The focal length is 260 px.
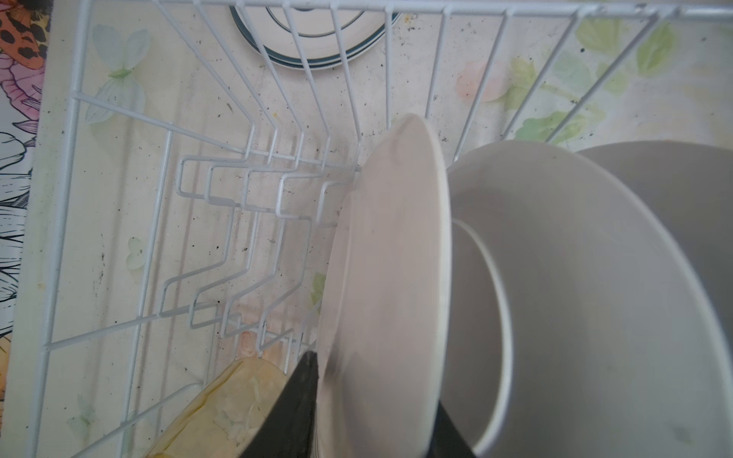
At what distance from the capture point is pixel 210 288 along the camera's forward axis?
0.260m

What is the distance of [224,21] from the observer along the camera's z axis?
0.259 meters

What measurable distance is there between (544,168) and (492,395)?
0.077 meters

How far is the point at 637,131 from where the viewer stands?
0.192m

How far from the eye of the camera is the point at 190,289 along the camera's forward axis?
10.54 inches

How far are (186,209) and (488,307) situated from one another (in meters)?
0.288

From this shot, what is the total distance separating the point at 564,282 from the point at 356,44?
0.738 ft

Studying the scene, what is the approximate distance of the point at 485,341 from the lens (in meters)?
0.094

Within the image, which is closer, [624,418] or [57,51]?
[624,418]

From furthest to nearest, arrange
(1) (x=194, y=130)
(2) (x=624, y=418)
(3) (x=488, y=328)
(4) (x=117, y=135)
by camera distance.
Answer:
(4) (x=117, y=135), (1) (x=194, y=130), (3) (x=488, y=328), (2) (x=624, y=418)

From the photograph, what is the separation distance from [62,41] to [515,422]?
525 millimetres

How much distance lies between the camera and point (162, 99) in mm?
275

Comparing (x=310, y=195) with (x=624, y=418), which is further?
(x=310, y=195)

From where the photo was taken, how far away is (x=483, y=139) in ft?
0.694

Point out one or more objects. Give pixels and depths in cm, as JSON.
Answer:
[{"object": "amber tumbler", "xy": [221, 408], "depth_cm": 17.2}]

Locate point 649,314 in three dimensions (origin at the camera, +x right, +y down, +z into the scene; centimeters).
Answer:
(7.0, 2.1, 6.1)

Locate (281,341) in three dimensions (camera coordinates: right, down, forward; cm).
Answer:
(-7.3, 10.8, 24.7)

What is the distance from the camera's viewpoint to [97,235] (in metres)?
0.293
